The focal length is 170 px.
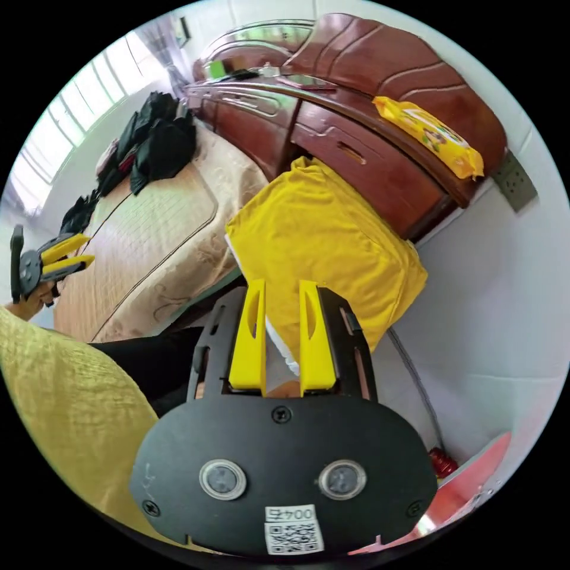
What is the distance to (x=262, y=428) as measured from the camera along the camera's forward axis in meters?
0.041

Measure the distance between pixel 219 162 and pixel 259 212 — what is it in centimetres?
37.0

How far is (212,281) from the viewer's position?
0.491 metres

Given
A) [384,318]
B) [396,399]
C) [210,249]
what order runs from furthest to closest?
1. [396,399]
2. [210,249]
3. [384,318]

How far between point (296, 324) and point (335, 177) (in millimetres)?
273

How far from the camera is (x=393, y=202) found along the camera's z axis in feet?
0.650

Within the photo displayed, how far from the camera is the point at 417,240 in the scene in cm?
35.1

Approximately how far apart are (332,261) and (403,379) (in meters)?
1.045

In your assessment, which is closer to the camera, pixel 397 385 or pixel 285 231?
pixel 285 231

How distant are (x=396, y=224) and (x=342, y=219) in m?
0.089

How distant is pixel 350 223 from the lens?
251mm

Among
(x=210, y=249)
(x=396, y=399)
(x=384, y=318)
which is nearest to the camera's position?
(x=384, y=318)

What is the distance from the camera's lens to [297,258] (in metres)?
0.266

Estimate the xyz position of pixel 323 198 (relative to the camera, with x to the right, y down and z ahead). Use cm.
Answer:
(6.5, -16.4, 26.6)

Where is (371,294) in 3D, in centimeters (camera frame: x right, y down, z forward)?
(12.9, 0.7, 23.4)

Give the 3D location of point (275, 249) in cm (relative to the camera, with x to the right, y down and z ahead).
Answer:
(-2.0, -7.0, 28.2)

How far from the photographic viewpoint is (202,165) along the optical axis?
531 mm

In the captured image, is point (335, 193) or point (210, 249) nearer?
point (335, 193)

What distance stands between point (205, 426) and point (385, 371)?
109.5cm

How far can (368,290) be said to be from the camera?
235 mm

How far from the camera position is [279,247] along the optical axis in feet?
0.916

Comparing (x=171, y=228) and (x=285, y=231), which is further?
(x=171, y=228)

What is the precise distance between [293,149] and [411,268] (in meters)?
0.343
